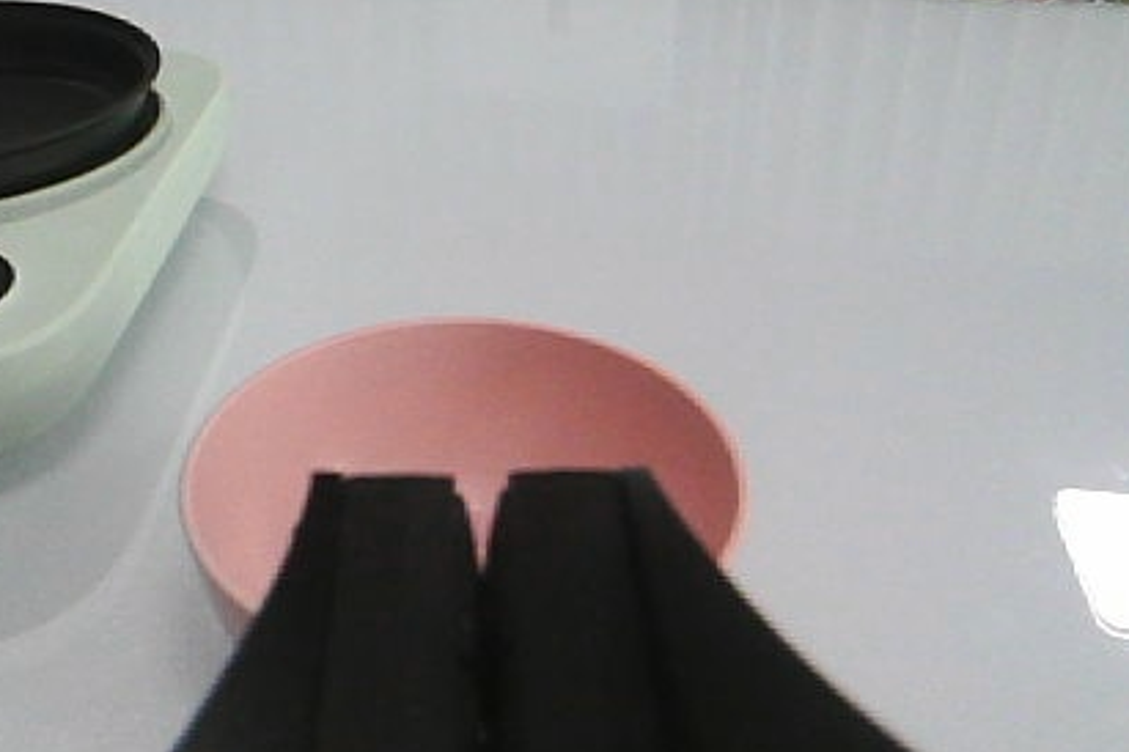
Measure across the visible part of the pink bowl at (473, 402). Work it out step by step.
Real span ≈ 13.2 cm
Opposite edges: (183, 497), (713, 416)
Span in the image = √((713 − 183)² + (497 − 416)²) = 536 px
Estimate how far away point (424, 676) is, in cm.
8.5
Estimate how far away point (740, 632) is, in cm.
8.7
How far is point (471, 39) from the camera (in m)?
0.785
